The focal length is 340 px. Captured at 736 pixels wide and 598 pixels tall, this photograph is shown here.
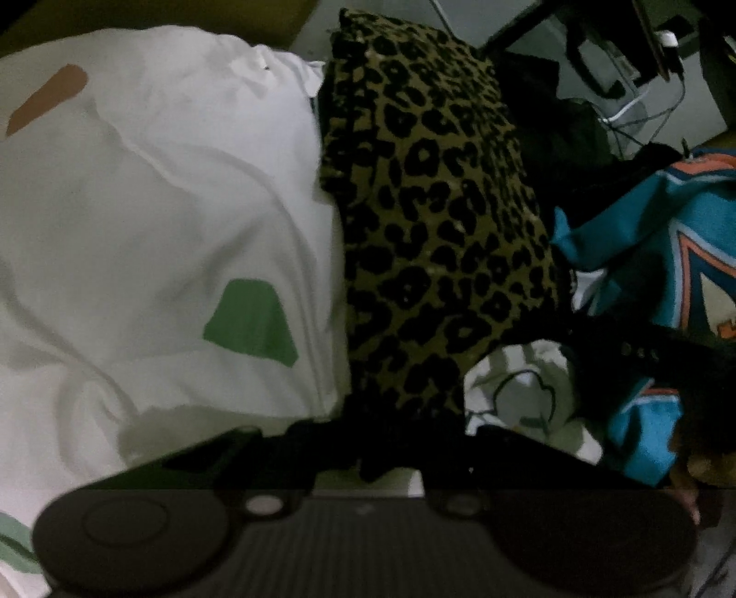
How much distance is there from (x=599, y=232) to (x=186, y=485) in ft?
1.151

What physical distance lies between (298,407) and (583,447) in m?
0.280

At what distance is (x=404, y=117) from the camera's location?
0.160m

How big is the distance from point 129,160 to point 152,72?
3.46 inches

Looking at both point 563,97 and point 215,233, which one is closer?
point 215,233

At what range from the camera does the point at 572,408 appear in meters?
0.290

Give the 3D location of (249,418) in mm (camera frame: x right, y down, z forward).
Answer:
(-52, 41, 141)

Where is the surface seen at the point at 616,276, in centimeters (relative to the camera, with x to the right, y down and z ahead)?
(22.9, -4.5, 25.0)

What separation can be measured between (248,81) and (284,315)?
0.180m

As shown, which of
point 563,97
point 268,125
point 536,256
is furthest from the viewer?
point 563,97

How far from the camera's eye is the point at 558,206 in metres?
0.314

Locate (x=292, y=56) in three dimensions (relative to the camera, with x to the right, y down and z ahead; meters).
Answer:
(-0.064, -0.231, 0.221)

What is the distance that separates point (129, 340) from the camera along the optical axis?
0.403 feet

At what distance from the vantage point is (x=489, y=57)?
0.290 metres

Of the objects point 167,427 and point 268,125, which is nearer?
point 167,427

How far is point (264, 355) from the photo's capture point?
0.152 metres

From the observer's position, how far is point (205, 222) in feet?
0.504

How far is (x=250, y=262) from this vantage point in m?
0.160

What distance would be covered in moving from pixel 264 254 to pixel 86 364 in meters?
0.102

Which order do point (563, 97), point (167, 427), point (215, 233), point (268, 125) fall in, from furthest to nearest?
point (563, 97) → point (268, 125) → point (215, 233) → point (167, 427)

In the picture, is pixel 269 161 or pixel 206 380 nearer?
pixel 206 380

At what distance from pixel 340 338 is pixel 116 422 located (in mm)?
113

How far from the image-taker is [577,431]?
0.916 ft
